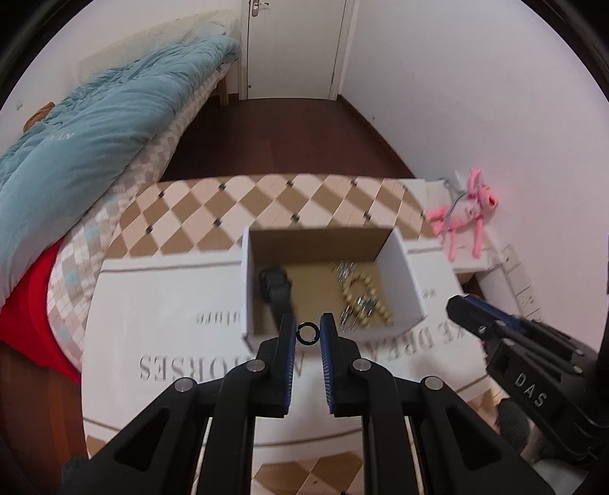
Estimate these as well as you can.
**Question:** Estimate how far from the lens the point at (308, 354) is. I need it in inches. No need to be exact.
**Answer:** 10in

**Question:** Which is at less depth: the point at (254, 316) or the point at (175, 104)?
**Answer:** the point at (254, 316)

**Question:** How far is the point at (175, 104) to the point at (316, 355)? I need it in inches. No need to be exact.
**Answer:** 28in

**Question:** Measure how far the point at (254, 316) and the point at (308, 354) are from each other. I need it in inches. No need to be exact.
**Answer:** 3in

**Question:** Less than 30in between the lens and the point at (308, 70)? (yes/no)
**Answer:** no

